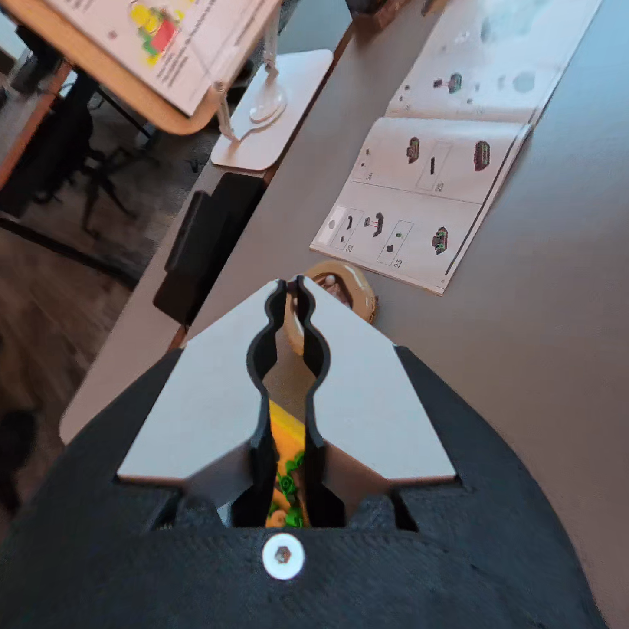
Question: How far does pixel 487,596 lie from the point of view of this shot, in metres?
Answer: 0.048 m

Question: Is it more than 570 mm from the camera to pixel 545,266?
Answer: nope

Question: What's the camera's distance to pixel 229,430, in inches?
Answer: 2.8 in

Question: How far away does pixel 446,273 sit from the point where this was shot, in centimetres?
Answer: 35.4 cm

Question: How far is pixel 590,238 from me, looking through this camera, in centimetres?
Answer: 31.0 cm

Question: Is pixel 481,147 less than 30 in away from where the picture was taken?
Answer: yep

